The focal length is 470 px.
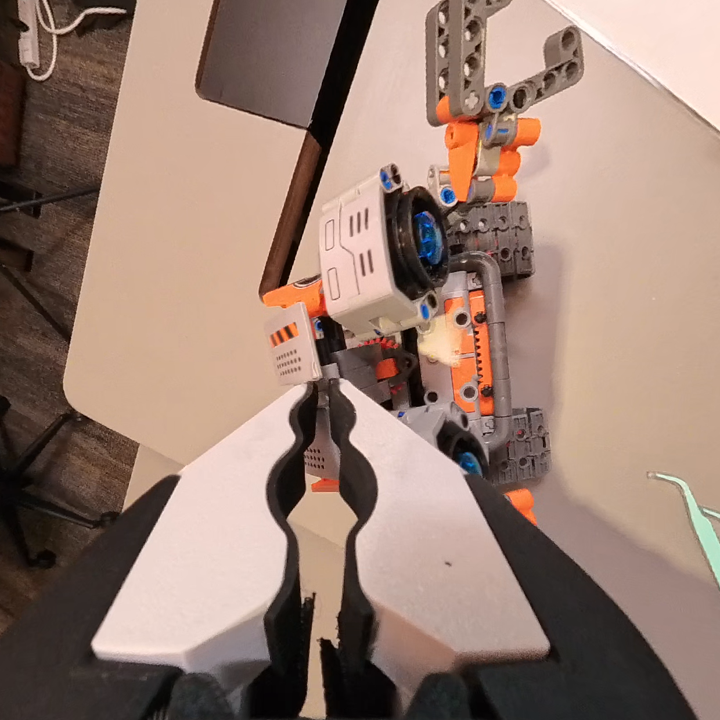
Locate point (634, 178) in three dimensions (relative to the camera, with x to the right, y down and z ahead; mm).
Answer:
(154, -97, 301)

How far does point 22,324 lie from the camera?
1.632m

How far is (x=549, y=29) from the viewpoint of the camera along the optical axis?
1.023 ft

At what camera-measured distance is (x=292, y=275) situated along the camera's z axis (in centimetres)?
35.0

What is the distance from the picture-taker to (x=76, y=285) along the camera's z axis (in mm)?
1568

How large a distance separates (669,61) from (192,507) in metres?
0.343

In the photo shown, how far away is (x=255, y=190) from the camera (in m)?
0.359

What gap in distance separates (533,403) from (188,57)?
13.53 inches

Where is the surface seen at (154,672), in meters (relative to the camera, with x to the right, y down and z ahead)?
(-0.027, 0.041, 0.053)

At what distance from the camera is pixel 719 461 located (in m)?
0.291

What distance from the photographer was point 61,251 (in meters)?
1.580

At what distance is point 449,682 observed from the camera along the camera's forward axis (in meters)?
0.054

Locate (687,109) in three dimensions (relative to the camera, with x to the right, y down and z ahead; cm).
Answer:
(17.4, -12.9, 29.5)

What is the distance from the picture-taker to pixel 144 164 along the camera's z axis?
37.9cm
